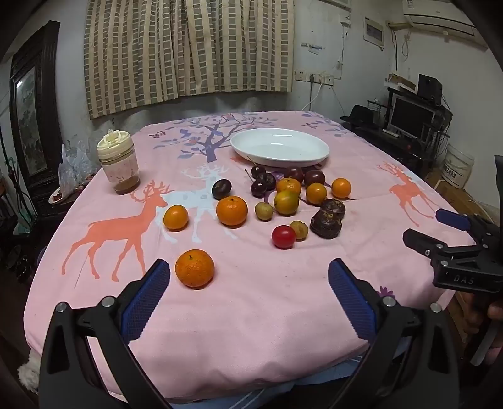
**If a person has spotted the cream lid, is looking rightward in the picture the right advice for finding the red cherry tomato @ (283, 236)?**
yes

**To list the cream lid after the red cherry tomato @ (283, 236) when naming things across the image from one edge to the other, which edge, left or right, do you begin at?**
right

